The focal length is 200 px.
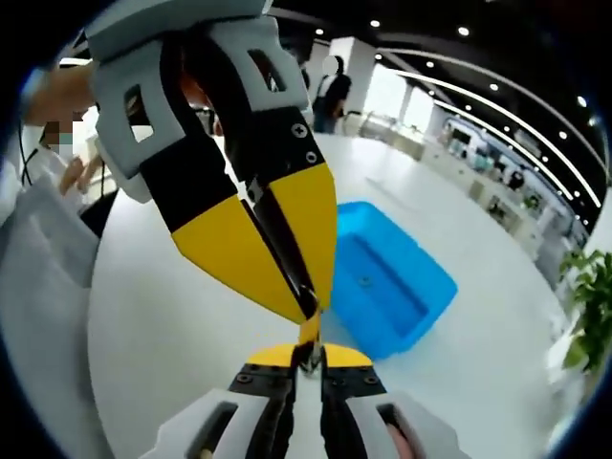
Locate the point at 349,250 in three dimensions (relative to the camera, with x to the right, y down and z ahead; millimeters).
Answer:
(55, 7, 267)

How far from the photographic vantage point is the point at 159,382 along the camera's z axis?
0.350 ft

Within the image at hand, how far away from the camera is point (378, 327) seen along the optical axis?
0.152 metres

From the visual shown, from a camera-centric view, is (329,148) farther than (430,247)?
Yes

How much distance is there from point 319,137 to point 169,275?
2.506 feet

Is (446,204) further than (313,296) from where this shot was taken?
Yes

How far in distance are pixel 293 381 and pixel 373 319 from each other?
10.6 cm

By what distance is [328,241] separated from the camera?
66mm

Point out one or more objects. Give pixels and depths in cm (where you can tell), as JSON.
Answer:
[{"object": "container", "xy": [397, 288], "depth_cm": 23.2}, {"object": "tweezers", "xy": [308, 331]}]

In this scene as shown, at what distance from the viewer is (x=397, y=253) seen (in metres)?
0.247

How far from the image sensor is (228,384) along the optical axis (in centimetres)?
12.7

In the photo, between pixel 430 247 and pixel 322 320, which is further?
pixel 430 247

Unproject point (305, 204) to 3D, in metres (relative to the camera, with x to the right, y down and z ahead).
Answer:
(-0.001, -0.012, 0.060)

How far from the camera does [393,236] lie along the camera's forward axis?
0.820ft

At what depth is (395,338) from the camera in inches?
5.32

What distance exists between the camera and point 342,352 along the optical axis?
9.1 centimetres

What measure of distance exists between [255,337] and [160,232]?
0.649ft

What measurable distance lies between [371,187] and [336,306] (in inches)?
13.41
